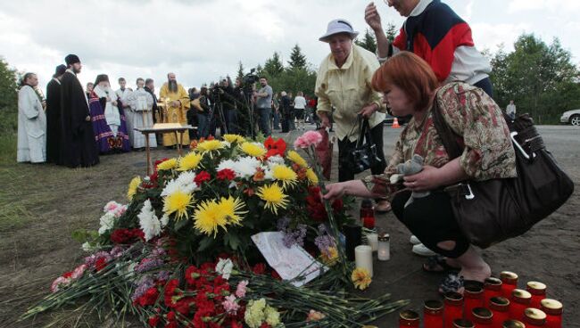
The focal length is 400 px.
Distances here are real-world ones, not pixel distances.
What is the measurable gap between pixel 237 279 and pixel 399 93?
1238mm

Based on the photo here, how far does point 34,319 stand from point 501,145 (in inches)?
95.3

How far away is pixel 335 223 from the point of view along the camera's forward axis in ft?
8.02

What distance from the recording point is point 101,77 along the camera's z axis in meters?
9.86

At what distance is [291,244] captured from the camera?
2248 mm

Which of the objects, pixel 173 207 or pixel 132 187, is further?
pixel 132 187

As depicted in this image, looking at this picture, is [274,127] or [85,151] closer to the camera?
[85,151]

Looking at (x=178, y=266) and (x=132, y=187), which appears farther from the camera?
(x=132, y=187)

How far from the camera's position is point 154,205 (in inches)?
98.3

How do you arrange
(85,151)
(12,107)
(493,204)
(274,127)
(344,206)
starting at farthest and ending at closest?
(12,107) → (274,127) → (85,151) → (344,206) → (493,204)

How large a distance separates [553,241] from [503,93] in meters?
40.3

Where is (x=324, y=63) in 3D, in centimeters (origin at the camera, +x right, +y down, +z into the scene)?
(31, -90, 356)

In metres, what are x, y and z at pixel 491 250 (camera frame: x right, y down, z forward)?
(1.34, 0.58, 2.64)

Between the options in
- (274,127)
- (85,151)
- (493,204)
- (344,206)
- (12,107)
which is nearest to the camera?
(493,204)

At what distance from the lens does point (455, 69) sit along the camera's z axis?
89.7 inches

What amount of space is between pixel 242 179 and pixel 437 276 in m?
1.26

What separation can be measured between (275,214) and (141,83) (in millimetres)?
9793

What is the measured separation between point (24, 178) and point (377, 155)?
635cm

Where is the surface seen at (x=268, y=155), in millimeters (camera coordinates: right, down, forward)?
(-143, -55, 2594)

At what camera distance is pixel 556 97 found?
3322cm

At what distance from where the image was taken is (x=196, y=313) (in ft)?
5.74

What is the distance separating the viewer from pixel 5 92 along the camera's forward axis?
28375 mm

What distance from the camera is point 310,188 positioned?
255 centimetres
